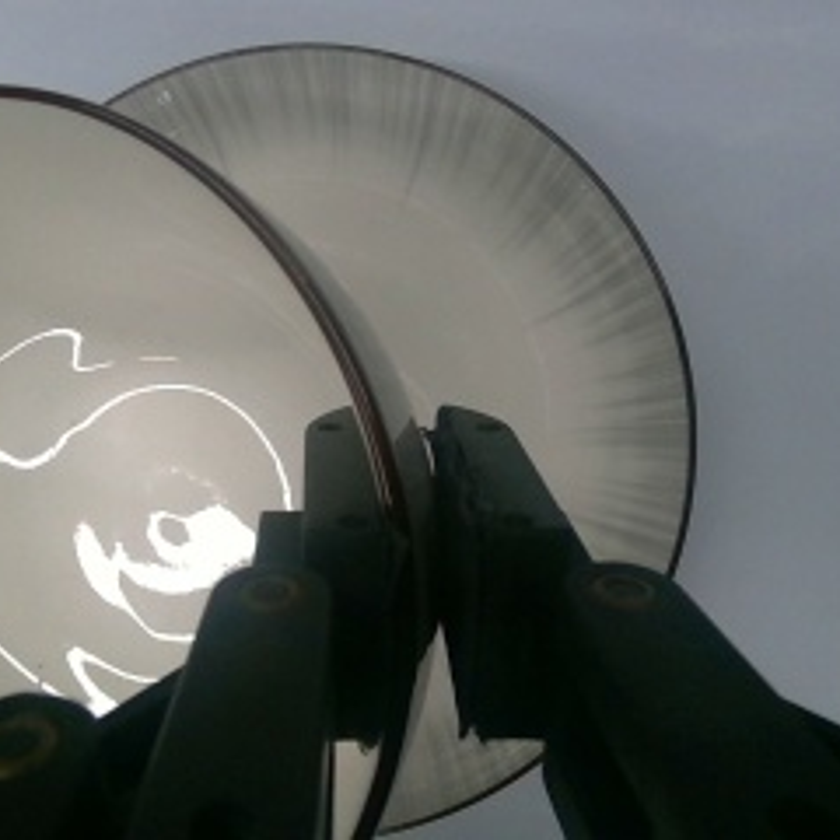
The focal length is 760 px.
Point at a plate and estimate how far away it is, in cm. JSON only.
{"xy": [467, 225], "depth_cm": 18.5}
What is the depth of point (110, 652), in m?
0.170
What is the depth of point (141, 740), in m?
0.062
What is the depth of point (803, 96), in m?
0.186
